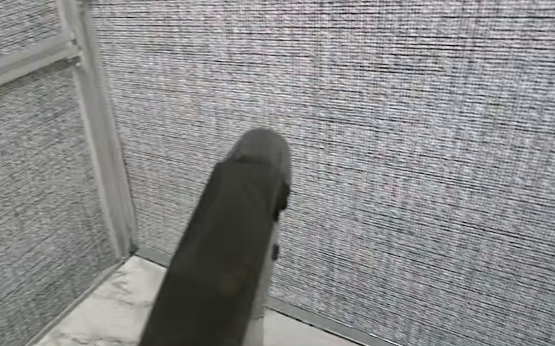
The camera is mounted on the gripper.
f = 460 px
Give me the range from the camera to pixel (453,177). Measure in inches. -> 22.1 in
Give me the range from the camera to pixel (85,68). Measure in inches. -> 28.2 in
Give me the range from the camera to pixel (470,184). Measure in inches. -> 21.9 in
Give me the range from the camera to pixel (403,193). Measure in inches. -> 23.5 in
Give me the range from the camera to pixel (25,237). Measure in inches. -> 26.6 in
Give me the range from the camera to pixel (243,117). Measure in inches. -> 25.8 in
